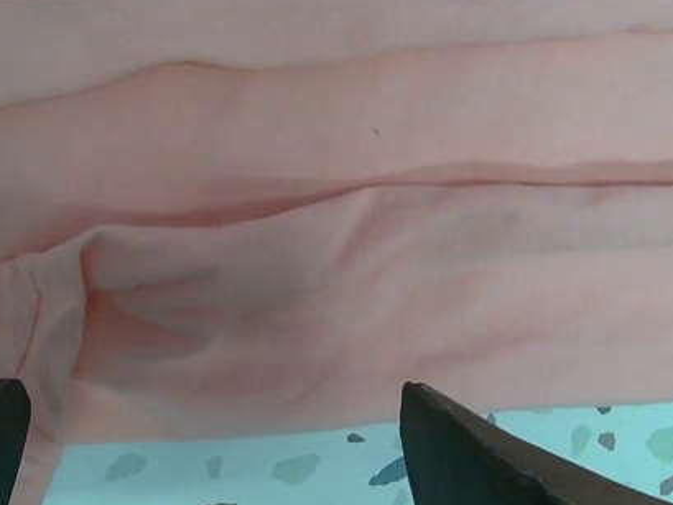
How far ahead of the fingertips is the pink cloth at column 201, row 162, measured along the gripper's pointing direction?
~50 millimetres

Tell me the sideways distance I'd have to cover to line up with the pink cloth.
3 millimetres left

